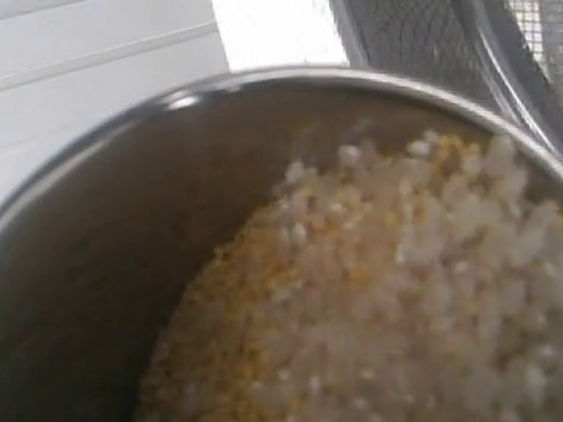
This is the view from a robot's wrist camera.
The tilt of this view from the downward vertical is 67 deg.
